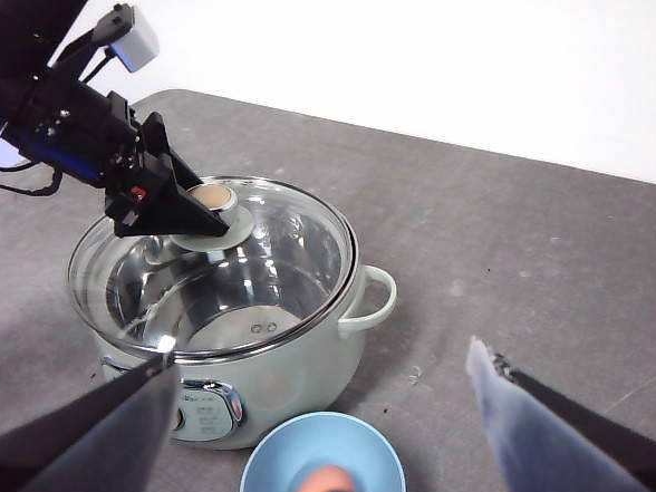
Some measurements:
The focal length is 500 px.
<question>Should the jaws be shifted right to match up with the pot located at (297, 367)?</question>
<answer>no</answer>
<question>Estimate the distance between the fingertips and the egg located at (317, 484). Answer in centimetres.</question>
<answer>28.7 centimetres</answer>
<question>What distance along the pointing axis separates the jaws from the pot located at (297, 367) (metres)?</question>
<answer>0.216 metres</answer>
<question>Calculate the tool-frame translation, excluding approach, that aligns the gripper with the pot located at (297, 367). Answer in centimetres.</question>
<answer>left: 2.4 centimetres; down: 13.9 centimetres</answer>
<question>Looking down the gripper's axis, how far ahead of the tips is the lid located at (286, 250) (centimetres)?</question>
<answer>36.7 centimetres</answer>
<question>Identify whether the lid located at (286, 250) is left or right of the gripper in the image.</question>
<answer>left</answer>
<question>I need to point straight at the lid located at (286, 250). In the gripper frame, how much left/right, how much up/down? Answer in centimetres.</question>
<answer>left: 4.3 centimetres; down: 9.7 centimetres</answer>
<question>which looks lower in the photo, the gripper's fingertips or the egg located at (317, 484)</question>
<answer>the egg located at (317, 484)</answer>
